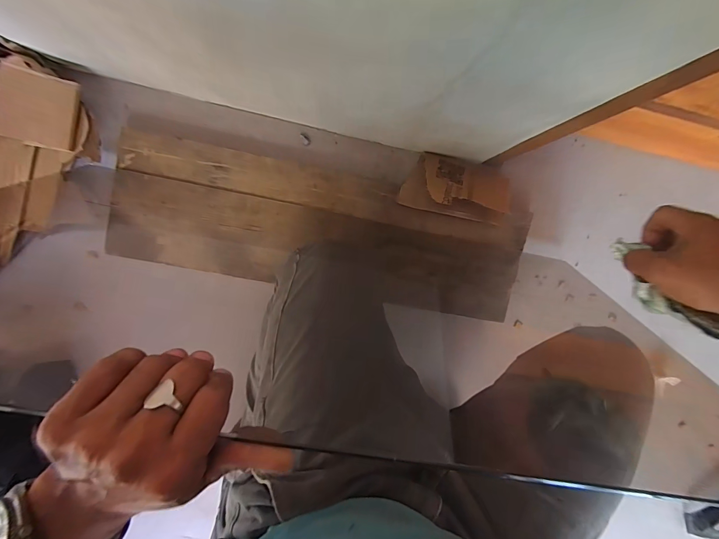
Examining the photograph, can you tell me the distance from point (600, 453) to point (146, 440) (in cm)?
44.1

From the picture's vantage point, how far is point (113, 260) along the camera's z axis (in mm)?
625

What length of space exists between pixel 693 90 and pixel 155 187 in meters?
0.844

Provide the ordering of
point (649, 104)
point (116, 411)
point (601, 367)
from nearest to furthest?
point (116, 411), point (601, 367), point (649, 104)

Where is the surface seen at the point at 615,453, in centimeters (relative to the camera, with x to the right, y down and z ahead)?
(28.1, 20.1, 38.2)

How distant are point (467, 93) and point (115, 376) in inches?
16.67

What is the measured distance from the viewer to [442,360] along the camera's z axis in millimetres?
658

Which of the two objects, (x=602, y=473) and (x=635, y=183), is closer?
(x=602, y=473)

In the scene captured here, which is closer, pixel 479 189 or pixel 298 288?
pixel 298 288

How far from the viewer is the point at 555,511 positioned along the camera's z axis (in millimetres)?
377

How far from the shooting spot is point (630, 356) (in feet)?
1.461

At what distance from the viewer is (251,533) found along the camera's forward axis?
36.8cm

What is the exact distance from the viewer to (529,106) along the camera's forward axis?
1.327 ft

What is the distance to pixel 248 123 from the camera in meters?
0.642

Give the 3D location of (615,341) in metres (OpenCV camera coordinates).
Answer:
(0.338, 0.094, 0.460)

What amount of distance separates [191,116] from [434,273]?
1.747 ft

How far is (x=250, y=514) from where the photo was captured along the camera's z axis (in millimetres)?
379

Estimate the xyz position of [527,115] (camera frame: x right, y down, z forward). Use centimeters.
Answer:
(20.4, -18.8, 42.5)

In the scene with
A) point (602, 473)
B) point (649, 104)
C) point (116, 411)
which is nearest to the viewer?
point (116, 411)

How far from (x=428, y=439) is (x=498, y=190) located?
44.3 cm

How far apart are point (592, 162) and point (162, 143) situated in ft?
2.645

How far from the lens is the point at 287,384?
43.4cm

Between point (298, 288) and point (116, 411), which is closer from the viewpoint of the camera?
point (116, 411)
